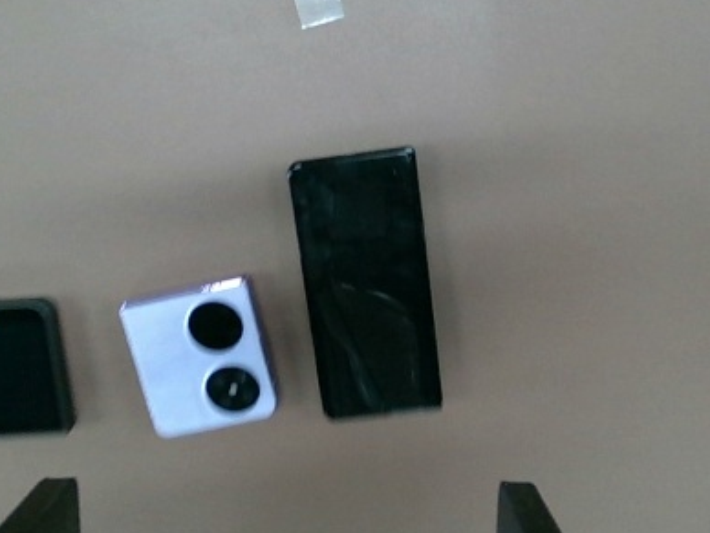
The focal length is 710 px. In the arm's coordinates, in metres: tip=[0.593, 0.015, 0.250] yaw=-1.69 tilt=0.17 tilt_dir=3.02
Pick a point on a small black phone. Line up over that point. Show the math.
Small black phone: pixel (355, 202)
Where the gripper would land: (316, 233)
Offset right in the picture ≈ 0.022 m
Offset up in the picture ≈ 0.017 m
Picture right, in the arm's axes = (cos(yaw), sin(yaw)) = (cos(-1.69), sin(-1.69)) = (-0.119, -0.993)
Picture up, in the arm's axes = (-sin(yaw), cos(yaw)) = (0.993, -0.119)
Move = offset right · picture right + offset up · picture up = 0.022 · (-0.119, -0.993) + 0.017 · (0.993, -0.119) = (0.014, -0.024) m
New position = tip + move = (0.593, 0.015) + (0.014, -0.024) = (0.607, -0.009) m
Length of the move = √(0.014² + (-0.024)²) = 0.028 m
Lined up before the move (within 0.02 m)? 0.028 ≥ 0.02, so no
